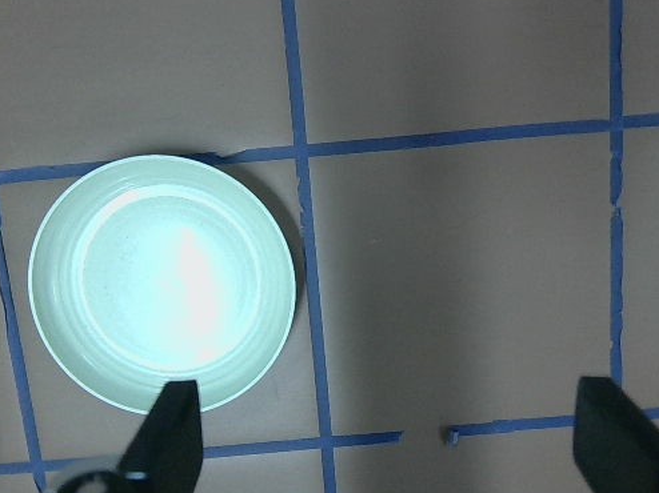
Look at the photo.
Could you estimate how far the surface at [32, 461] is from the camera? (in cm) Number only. 51.3
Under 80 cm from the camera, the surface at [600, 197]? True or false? true
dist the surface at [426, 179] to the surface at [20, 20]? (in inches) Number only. 12.5
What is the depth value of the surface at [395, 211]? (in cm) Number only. 47.7
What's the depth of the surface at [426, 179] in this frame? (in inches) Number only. 18.6
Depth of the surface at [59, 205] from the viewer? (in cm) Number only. 45.5
